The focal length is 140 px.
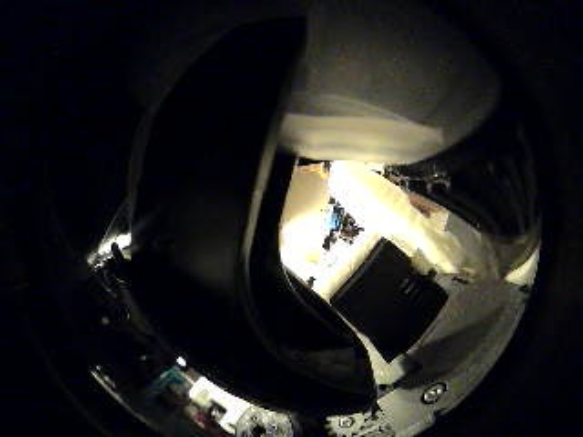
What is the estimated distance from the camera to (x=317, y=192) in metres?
3.708
